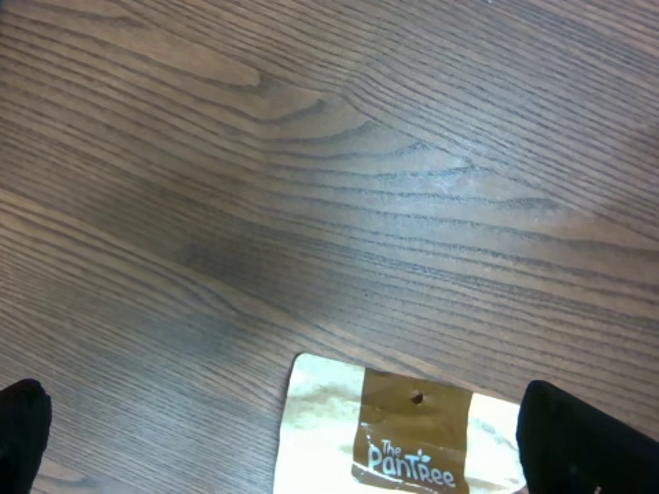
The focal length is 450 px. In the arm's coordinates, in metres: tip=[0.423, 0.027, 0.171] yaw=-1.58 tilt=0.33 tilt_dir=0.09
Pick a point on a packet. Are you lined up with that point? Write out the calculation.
Packet: pixel (383, 431)
Going straight down, the gripper lands at: (286, 267)
Gap right in the image ≈ 0.063 m
Gap up in the image ≈ -0.104 m
Image right, in the arm's axes = (cos(yaw), sin(yaw)) = (cos(-1.58), sin(-1.58)) = (-0.009, -1.000)
Image up, in the arm's axes = (-sin(yaw), cos(yaw)) = (1.000, -0.009)
Move = gap right * image right + gap up * image up = 0.063 * (-0.009, -1.000) + (-0.104) * (1.000, -0.009) = (-0.105, -0.062) m
Target = tip + move = (0.423, 0.027) + (-0.105, -0.062) = (0.318, -0.035) m
Length of the move = sqrt((-0.105)^2 + (-0.062)^2) = 0.122 m
Lined up (within 0.02 m)? 0.122 >= 0.02, so no
